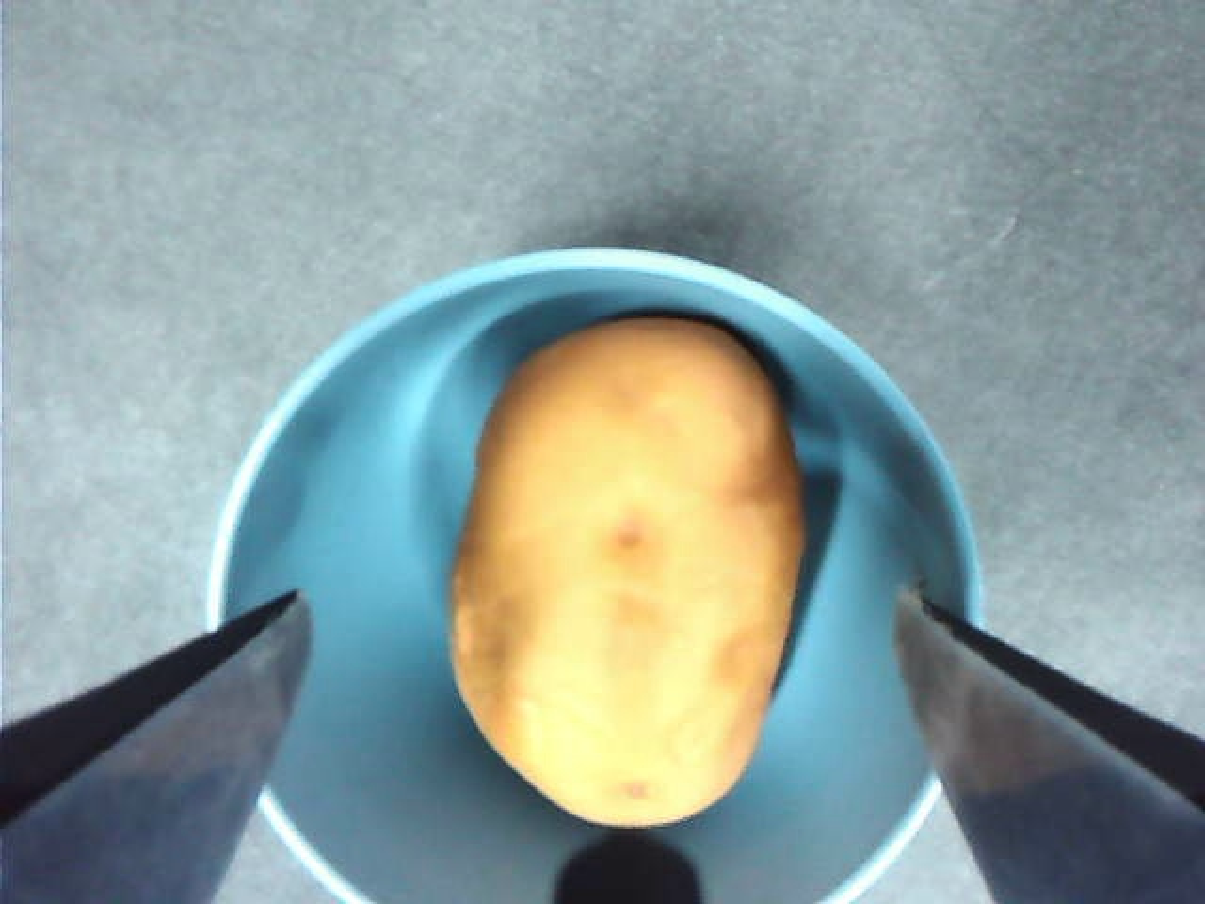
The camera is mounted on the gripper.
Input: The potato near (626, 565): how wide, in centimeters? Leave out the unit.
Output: 6
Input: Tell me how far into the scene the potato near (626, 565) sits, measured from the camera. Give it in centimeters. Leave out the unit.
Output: 13
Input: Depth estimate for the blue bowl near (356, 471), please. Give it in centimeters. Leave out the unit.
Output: 15
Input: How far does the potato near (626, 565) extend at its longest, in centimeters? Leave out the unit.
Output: 9
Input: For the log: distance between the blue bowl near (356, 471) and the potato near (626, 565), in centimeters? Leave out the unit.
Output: 6
